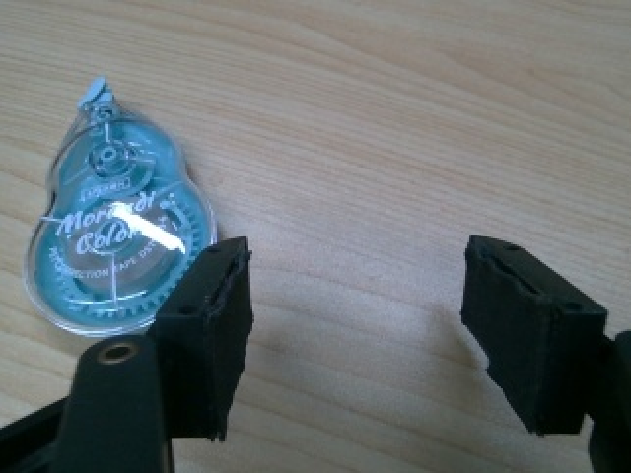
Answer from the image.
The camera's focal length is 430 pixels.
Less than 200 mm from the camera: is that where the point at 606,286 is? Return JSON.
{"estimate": true}
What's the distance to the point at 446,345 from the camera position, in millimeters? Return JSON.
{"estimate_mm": 113}
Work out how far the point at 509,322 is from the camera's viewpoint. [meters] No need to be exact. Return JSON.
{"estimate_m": 0.08}
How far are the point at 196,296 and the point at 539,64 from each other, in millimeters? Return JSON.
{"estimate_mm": 159}
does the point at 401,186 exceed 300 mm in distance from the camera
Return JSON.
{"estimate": false}
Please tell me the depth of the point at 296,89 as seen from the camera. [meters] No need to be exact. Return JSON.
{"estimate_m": 0.16}
